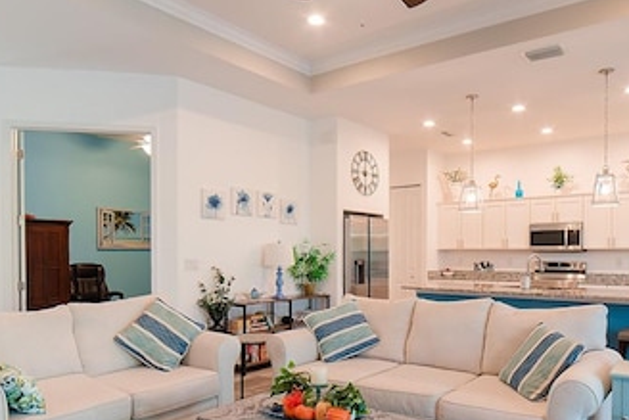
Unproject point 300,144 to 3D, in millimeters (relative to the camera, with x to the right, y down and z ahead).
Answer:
(-139, -773, 6470)

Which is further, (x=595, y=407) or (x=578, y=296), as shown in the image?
(x=578, y=296)

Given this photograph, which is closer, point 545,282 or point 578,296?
point 578,296

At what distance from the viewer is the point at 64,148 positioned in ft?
26.2

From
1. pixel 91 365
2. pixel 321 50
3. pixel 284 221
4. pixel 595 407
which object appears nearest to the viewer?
pixel 595 407

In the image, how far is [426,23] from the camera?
441 centimetres

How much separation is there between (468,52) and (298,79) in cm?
183

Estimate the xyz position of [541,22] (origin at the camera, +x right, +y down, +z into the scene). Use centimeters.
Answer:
(176, -142, 386)

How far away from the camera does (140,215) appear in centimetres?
855

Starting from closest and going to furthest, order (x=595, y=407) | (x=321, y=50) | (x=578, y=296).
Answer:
(x=595, y=407) < (x=578, y=296) < (x=321, y=50)

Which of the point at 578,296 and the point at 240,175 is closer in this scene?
the point at 578,296

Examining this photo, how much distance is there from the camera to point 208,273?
208 inches

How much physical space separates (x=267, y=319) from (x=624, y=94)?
177 inches

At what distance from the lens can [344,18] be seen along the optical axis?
14.3 feet

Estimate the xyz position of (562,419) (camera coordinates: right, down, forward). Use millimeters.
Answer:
(1209, 1017, 2225)

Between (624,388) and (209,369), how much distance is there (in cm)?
259

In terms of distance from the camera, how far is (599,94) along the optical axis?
510 centimetres

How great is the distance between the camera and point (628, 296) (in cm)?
404

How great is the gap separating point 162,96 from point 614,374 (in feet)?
14.8

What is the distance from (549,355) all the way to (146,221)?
283 inches

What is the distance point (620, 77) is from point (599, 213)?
2.57 m

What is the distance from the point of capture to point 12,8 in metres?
3.94

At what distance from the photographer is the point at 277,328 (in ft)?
18.4
